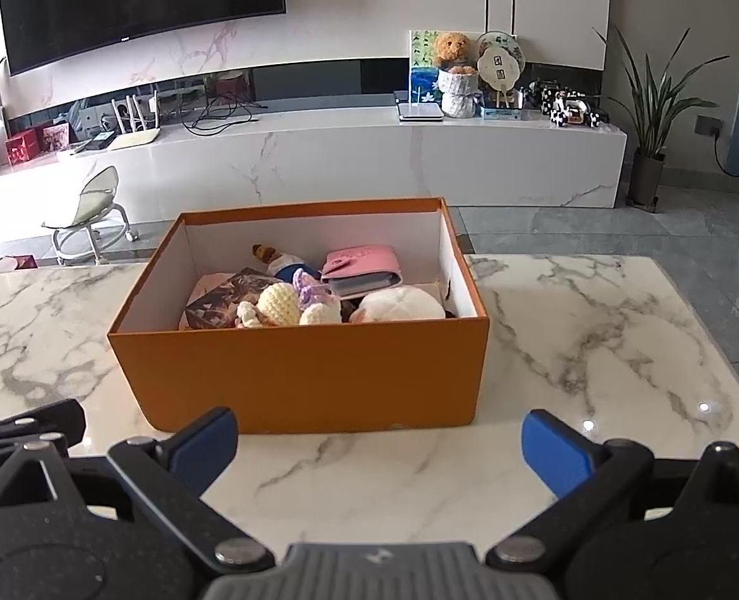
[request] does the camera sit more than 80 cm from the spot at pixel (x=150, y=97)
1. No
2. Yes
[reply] 2
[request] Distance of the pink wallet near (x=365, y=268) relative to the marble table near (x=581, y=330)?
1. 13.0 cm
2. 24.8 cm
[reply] 2
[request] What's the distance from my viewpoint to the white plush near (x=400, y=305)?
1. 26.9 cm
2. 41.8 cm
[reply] 2
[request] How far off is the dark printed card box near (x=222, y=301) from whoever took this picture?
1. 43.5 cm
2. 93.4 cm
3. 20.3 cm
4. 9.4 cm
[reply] 1
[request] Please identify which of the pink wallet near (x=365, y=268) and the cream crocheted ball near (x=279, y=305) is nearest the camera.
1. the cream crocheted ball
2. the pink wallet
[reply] 1
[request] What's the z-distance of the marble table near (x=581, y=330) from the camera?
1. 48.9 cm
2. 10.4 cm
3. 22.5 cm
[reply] 1
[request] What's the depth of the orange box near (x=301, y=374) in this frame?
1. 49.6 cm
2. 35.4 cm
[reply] 2
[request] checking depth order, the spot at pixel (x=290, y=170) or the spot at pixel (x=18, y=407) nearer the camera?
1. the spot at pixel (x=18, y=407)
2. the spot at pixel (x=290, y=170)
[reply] 1
